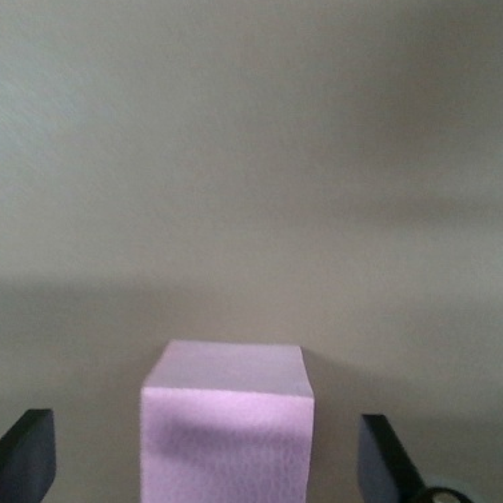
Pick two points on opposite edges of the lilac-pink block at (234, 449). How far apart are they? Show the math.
True size ≈ 5.8 cm
Endpoints: (142, 446), (310, 453)
Size in pixels = √((310 - 142)² + (453 - 446)²) = 168 px
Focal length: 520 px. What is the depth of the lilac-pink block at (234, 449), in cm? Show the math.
Depth = focal length × true size / size in pixels = 520 × 5.8 / 168 = 18.0 cm
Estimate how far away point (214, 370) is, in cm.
20.0
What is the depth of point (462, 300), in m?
0.23
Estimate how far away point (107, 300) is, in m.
0.24
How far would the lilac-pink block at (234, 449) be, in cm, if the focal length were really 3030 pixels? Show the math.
Depth = focal length × true size / size in pixels = 3030 × 5.8 / 168 = 104.6 cm
